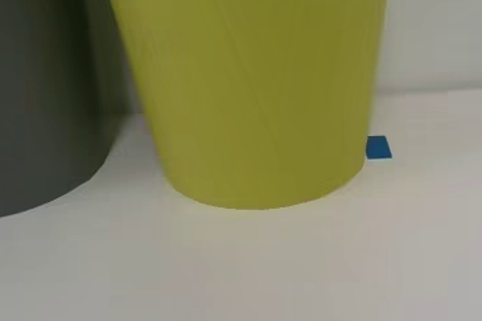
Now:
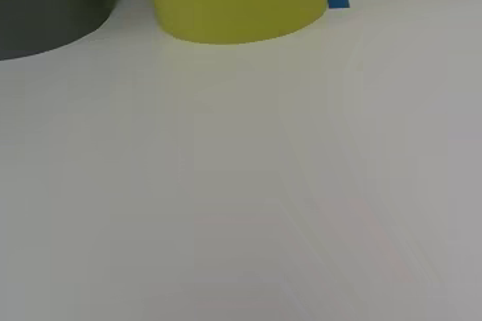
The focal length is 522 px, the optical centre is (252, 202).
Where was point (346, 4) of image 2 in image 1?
[388, 153]
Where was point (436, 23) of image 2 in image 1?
out of view
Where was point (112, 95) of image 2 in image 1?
[101, 290]
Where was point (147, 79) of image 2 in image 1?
[146, 264]
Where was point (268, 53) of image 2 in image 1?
[299, 226]
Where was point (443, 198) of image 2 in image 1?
out of view
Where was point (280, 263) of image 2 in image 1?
out of view
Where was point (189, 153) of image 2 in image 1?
out of view
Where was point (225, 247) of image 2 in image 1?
out of view
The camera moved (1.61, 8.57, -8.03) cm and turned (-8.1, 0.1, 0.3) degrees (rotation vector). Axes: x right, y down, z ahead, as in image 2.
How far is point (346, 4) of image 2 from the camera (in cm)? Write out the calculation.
Match in image 1: (388, 153)
Lens distortion: small
With the camera's turn undone = (388, 153) rotated by (8.1, -0.1, -0.3) degrees = (390, 76)
Shift in y = 76 - 4 = 72 px
Pixels from centre = 76 - 202 = -126 px
Depth = (focal length * move down - pixels from centre * move ahead) / shift = (522 * 8.57 - (-126) * (-8.03)) / 72 = (4473.54 - 1011.78) / 72 = 3461.76 / 72 = 48.1 cm
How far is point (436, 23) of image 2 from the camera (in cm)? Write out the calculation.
Match in image 1: out of view, so can't triangulate
Depth ≈ 42.5 cm
